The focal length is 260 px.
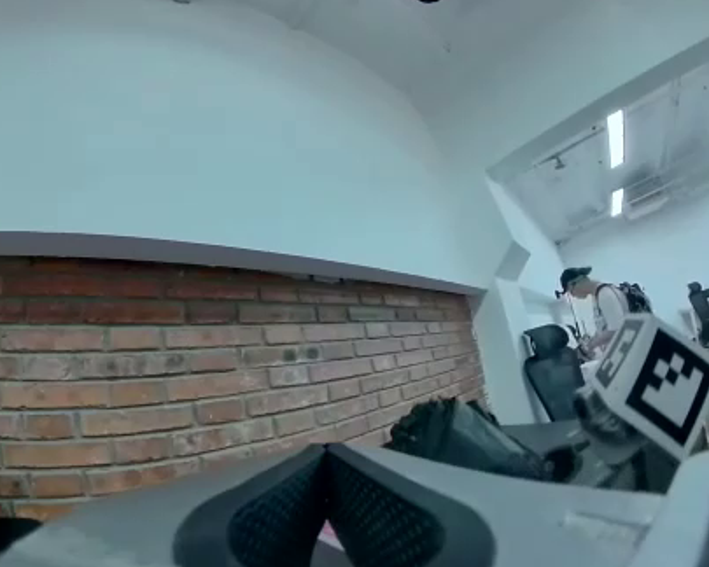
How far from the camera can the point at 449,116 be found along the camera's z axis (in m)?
1.67

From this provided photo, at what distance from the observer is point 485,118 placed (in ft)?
4.88

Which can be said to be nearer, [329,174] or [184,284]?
[184,284]

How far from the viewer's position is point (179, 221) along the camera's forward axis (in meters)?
0.43

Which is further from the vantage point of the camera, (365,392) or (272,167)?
(365,392)

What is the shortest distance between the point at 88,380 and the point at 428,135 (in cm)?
209.2

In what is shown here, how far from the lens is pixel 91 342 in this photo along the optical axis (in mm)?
350

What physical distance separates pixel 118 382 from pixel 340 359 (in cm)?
55.3

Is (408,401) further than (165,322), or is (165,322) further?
(408,401)

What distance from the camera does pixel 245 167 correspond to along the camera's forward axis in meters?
0.59

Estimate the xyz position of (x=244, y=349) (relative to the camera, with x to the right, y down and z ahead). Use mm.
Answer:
(-254, 152, 561)

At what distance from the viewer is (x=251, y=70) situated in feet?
2.53

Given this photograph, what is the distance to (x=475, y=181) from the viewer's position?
144.9cm

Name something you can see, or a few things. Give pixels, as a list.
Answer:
- umbrella (468,434)

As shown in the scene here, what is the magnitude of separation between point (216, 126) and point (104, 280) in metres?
0.47

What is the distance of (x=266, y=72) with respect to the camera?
0.82 metres

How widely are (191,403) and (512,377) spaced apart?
1.35 meters

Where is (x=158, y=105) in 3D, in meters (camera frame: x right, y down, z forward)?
(-0.464, -0.458, 0.481)
